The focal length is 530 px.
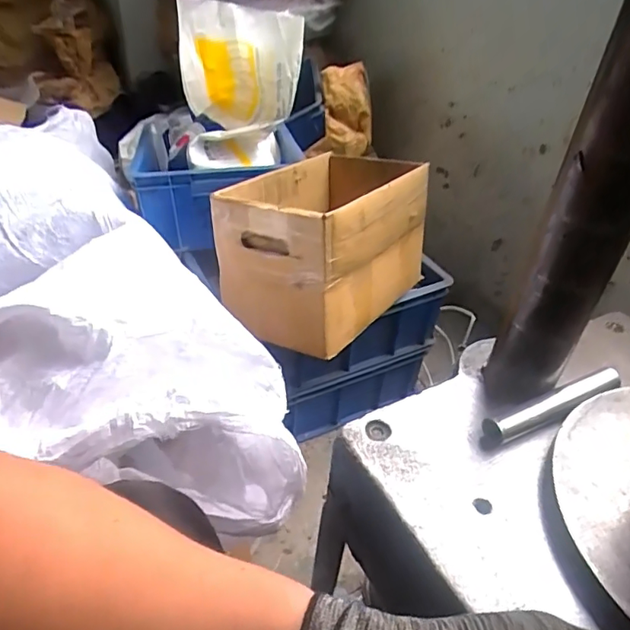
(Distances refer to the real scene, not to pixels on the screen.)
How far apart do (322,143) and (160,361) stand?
0.79 metres

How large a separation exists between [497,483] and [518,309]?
0.15m

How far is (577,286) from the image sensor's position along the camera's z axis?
1.365 ft

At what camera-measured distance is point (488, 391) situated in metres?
0.51

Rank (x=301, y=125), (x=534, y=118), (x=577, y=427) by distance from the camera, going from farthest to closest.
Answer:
(x=301, y=125) > (x=534, y=118) > (x=577, y=427)

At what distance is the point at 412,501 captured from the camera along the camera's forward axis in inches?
16.22

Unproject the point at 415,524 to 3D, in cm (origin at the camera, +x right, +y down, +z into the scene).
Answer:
(7.5, 15.6, 39.4)

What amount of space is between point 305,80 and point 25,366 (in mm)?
1076

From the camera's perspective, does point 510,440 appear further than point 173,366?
No

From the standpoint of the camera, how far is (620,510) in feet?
1.29

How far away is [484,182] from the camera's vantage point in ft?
3.98

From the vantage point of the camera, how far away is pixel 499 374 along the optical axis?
50.6cm

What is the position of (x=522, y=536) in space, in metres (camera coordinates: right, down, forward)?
(0.153, 0.164, 0.391)

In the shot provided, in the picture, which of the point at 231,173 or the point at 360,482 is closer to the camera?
the point at 360,482

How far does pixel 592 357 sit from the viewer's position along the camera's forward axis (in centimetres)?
53.7

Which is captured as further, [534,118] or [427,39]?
[427,39]

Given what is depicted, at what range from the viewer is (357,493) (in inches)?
19.23

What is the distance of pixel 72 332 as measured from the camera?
0.49 meters

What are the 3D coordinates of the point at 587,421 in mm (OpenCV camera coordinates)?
(232, 91, 451)

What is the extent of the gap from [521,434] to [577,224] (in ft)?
0.60

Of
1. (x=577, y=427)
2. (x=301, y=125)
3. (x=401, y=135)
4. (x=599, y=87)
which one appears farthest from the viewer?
(x=401, y=135)

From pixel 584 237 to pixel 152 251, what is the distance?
1.433 ft

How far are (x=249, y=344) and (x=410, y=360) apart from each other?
1.509 feet
